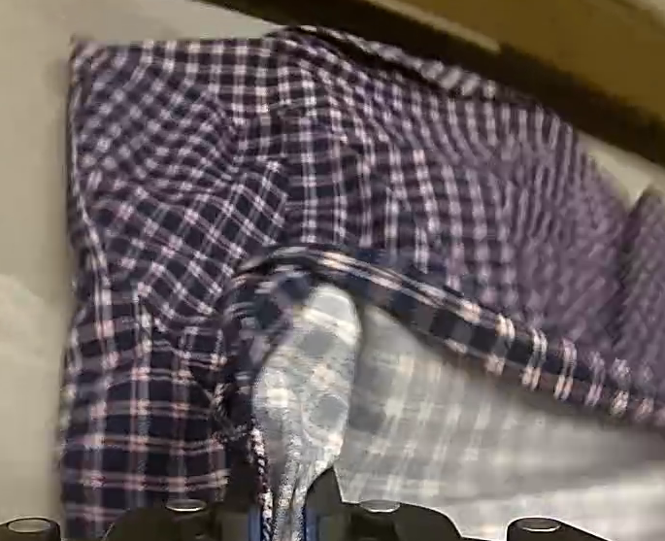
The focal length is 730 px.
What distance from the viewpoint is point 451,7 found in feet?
4.806

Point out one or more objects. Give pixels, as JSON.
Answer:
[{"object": "plaid shirt", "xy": [327, 165]}]

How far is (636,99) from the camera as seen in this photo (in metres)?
1.662

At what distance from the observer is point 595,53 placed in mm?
1563

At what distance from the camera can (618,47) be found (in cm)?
155.6
